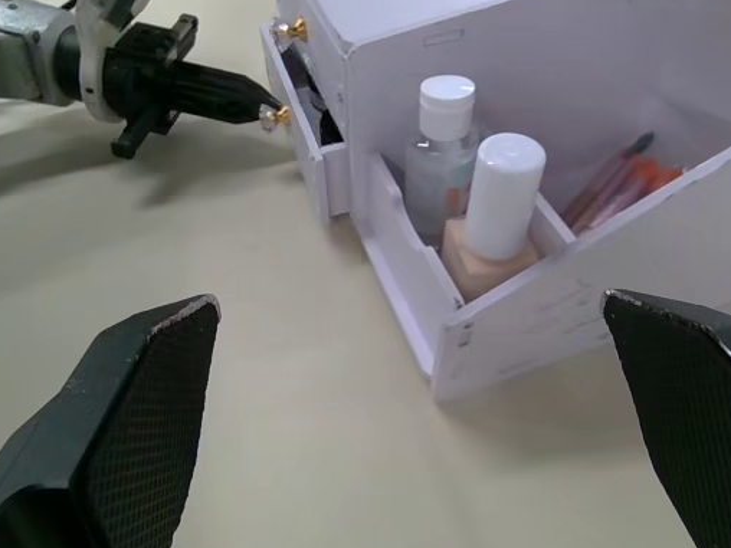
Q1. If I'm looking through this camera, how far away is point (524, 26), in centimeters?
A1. approximately 26.0 centimeters

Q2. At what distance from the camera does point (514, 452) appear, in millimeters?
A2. approximately 255 millimeters

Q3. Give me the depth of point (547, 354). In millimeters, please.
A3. approximately 270 millimeters

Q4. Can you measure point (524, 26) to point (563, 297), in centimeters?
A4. approximately 12.8 centimeters

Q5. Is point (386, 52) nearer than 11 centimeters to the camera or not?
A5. nope

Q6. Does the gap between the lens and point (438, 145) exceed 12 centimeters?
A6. yep

